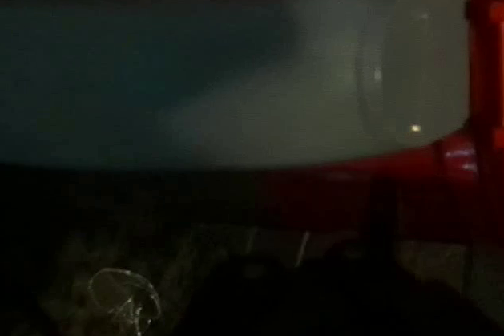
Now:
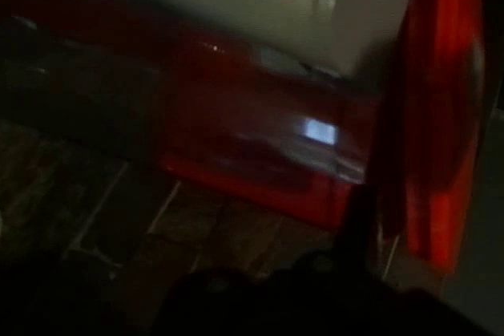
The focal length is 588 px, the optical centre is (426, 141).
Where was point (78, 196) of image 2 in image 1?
[221, 259]
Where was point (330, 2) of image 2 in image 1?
moved
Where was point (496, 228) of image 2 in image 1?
out of view
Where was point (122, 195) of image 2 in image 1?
[261, 249]
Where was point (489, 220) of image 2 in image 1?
out of view
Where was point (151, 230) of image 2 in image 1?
hidden
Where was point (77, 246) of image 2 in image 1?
hidden
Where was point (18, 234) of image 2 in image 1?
[178, 306]
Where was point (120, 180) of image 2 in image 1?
[255, 235]
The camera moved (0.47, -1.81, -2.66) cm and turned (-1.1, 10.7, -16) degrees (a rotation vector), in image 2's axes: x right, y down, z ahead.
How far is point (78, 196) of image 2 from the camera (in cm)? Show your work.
Match in image 1: (221, 259)
Lens distortion: small
With the camera's turn undone = (221, 259) rotated by (1.1, -10.7, 16) degrees = (63, 175)
Shift in y = 175 - 196 = -21 px
Pixels from centre = 175 - 141 = 34 px
Depth = (focal length * move down - pixels from centre * move ahead) / shift = (588 * (-1.81) - 34 * (-2.66)) / (-21) = (-1064.28 - (-90.44)) / (-21) = -973.84 / (-21) = 46.4 cm
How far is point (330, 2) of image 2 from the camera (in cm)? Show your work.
Match in image 1: it moved, so can't triangulate
Depth by eye ~ 12.2 cm
